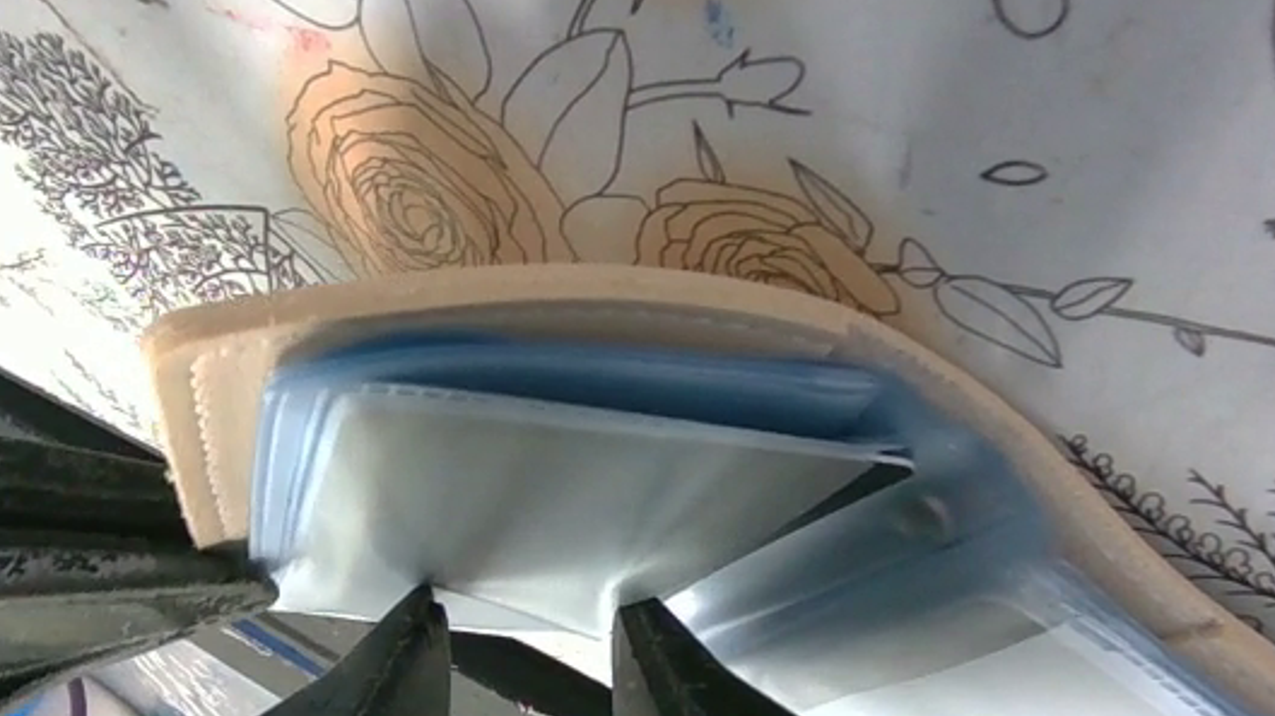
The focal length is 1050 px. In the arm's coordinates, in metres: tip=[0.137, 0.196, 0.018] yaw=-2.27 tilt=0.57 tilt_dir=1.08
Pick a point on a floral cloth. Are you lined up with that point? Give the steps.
Floral cloth: pixel (1117, 131)
Going straight down, the gripper lands at: (529, 603)
Offset right in the image ~ 0.040 m
Offset up in the image ~ 0.089 m
Image right, in the arm's axes = (cos(yaw), sin(yaw)) = (cos(-2.27), sin(-2.27)) = (-0.644, -0.765)
Image up, in the arm's axes = (-sin(yaw), cos(yaw)) = (0.765, -0.644)
Move = offset right * image right + offset up * image up = 0.040 * (-0.644, -0.765) + 0.089 * (0.765, -0.644) = (0.042, -0.088) m
Target = tip + move = (0.137, 0.196) + (0.042, -0.088) = (0.179, 0.108) m
Distance to move = sqrt(0.042**2 + (-0.088)**2) = 0.098 m
Lined up (within 0.02 m)? 0.098 >= 0.02, so no
